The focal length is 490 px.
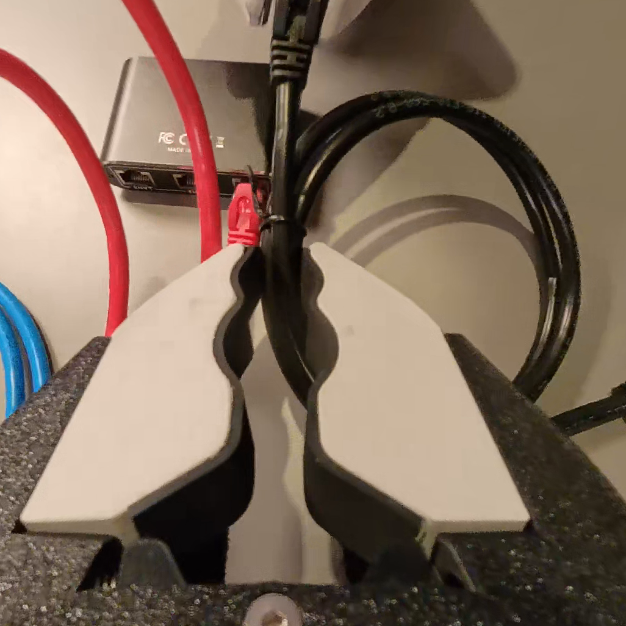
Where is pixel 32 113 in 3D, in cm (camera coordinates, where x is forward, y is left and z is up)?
(21.1, 13.0, 9.2)

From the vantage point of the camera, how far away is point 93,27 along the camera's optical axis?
22.8 cm

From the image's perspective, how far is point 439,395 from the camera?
0.275ft

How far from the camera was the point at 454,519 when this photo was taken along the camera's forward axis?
66 millimetres

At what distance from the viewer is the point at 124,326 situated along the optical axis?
3.71 inches

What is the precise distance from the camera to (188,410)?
7.8cm

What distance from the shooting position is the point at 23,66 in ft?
0.355

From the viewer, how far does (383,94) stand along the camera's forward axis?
0.150m

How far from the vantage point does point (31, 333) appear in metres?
0.172

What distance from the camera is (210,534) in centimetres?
7.5

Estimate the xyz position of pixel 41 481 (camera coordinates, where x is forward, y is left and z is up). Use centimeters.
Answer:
(6.6, 3.8, -2.3)

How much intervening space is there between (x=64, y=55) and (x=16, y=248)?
102 millimetres

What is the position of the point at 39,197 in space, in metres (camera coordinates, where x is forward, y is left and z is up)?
(0.198, 0.117, 0.050)
